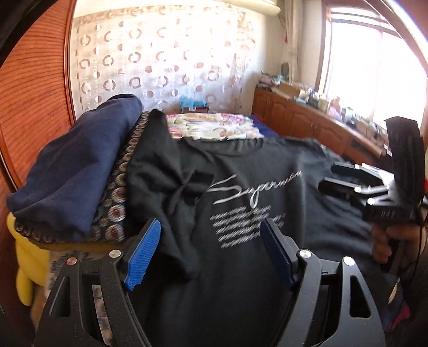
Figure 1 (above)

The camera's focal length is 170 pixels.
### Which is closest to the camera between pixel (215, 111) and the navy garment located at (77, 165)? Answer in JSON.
{"result": "navy garment located at (77, 165)"}

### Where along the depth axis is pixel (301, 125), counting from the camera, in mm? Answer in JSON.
{"result_mm": 1438}

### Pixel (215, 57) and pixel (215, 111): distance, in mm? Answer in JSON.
{"result_mm": 724}

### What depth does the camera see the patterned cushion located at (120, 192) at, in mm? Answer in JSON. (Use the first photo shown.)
{"result_mm": 141}

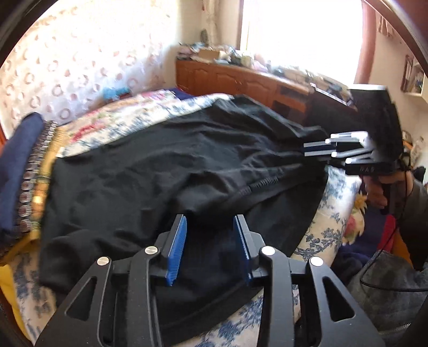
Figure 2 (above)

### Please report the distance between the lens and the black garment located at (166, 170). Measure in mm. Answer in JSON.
{"result_mm": 234}

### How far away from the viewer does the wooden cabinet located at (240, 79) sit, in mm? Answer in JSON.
{"result_mm": 1322}

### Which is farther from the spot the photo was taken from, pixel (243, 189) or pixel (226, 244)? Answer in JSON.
{"result": "pixel (243, 189)"}

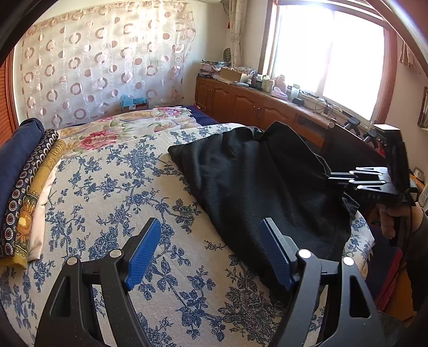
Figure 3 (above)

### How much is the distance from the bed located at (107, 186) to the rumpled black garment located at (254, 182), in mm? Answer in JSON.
{"result_mm": 231}

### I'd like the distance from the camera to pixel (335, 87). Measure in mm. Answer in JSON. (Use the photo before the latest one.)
{"result_mm": 895}

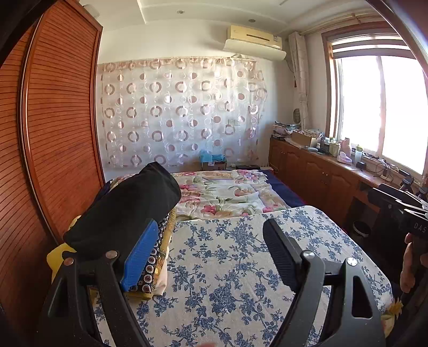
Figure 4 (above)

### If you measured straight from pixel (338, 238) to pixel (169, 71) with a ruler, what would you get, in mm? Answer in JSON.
{"result_mm": 2183}

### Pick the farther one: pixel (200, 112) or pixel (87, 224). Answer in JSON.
{"result": "pixel (200, 112)"}

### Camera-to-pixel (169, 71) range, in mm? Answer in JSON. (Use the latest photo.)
{"result_mm": 1673}

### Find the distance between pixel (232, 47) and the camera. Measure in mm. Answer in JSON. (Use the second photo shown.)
{"result_mm": 1466}

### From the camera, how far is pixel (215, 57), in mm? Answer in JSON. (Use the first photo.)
{"result_mm": 1587}

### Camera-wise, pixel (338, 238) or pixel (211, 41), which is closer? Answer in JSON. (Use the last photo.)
{"result": "pixel (338, 238)"}

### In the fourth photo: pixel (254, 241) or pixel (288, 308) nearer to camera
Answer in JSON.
{"result": "pixel (288, 308)"}

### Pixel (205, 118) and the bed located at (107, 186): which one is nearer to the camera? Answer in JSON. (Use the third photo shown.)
{"result": "bed located at (107, 186)"}

